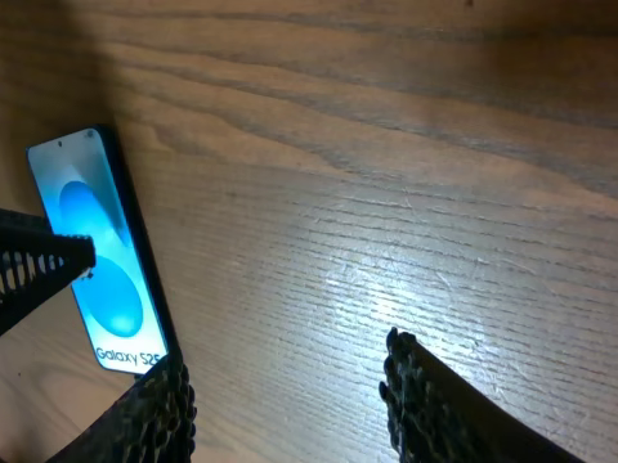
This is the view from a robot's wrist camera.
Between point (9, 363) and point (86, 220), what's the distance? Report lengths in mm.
Just about 226 mm.

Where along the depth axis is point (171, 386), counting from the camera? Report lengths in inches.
3.4 in, roughly.

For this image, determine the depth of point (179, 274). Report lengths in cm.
Roughly 23.3 cm.

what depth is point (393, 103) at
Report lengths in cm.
Roughly 16.0 cm.

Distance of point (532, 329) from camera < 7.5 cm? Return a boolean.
false

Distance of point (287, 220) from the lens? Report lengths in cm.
Depth: 19.3 cm.

